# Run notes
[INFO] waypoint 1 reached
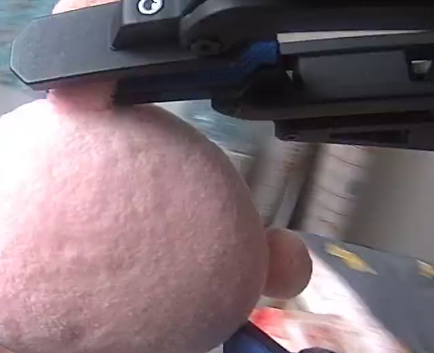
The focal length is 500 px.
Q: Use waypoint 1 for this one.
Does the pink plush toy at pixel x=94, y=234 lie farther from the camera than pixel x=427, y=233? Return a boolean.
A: False
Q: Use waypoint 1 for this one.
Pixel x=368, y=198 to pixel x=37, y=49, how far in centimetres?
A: 235.9 centimeters
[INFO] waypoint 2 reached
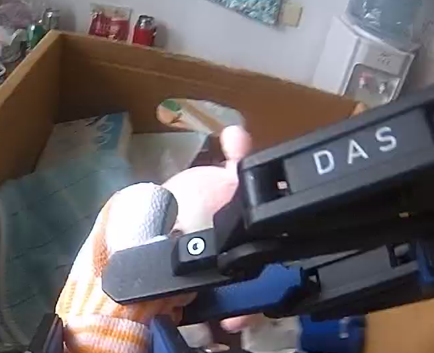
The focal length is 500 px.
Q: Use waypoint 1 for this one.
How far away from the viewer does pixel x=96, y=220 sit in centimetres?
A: 10.2 centimeters
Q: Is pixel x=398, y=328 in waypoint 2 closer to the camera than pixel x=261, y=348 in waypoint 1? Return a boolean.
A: False
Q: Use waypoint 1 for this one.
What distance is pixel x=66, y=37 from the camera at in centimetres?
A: 10.2 centimeters
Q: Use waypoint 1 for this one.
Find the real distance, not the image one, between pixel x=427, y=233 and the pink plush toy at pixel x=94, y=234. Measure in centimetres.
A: 272.8 centimeters
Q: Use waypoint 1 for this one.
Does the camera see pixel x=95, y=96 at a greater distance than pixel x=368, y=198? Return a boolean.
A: False
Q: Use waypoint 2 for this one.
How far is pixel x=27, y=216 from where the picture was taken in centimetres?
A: 30.9 centimeters
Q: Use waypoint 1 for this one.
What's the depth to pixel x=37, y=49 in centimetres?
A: 10.2 centimeters
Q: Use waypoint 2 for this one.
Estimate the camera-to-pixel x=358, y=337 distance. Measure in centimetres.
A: 32.0 centimeters
